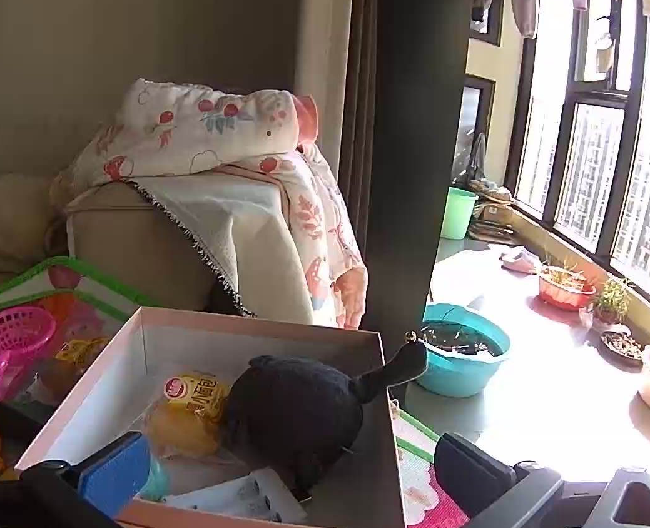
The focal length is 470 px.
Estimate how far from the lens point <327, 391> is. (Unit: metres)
0.279 metres
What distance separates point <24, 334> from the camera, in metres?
0.380 metres
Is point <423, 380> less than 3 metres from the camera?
yes
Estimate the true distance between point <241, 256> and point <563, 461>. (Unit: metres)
1.147 metres
